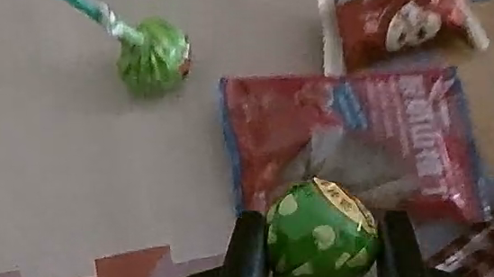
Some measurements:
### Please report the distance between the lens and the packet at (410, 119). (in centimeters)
Around 17.2 cm.

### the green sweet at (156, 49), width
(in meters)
That'd be about 0.026 m.

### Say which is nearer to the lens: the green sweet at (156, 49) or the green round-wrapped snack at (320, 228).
The green round-wrapped snack is nearer.

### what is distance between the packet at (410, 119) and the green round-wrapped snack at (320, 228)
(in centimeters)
Close to 7.4 cm.

